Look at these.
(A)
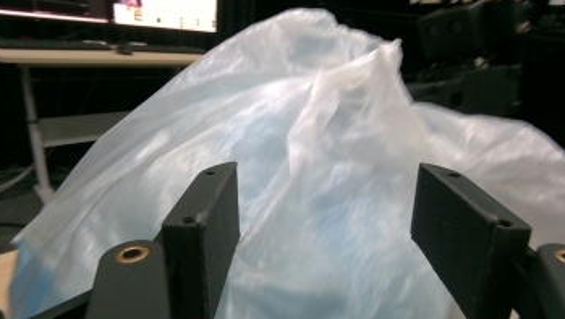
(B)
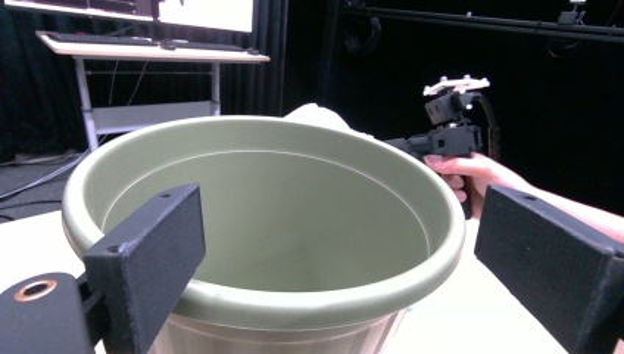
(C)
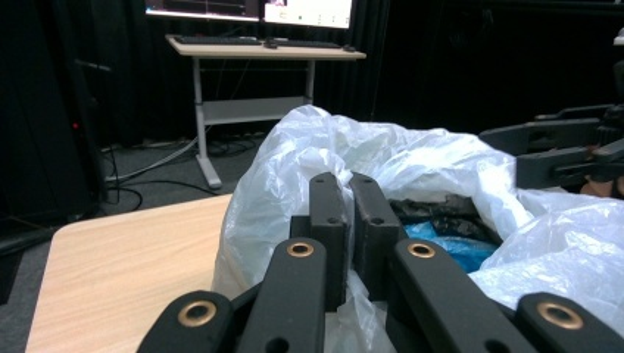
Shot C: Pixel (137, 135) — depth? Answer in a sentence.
Pixel (137, 135) has a depth from the camera of 219.0 centimeters.
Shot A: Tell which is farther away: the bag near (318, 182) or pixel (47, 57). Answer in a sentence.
Between the bag near (318, 182) and pixel (47, 57), the greater distance from the camera belongs to pixel (47, 57).
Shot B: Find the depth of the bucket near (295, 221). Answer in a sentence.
Along the camera's viewing axis, the bucket near (295, 221) is 26.6 centimeters out.
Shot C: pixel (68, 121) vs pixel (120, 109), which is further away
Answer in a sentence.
Comparing how far pixel (68, 121) and pixel (120, 109) are from the camera, the farther is pixel (120, 109).
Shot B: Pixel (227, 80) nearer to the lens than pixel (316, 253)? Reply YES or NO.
NO
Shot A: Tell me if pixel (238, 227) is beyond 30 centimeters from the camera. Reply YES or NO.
NO
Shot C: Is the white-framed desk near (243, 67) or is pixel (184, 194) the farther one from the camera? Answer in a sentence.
Comparing pixel (184, 194) and the white-framed desk near (243, 67), the more distant object is the white-framed desk near (243, 67).
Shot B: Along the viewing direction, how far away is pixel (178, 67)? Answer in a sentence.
Along the camera's viewing axis, pixel (178, 67) is 207.2 centimeters out.
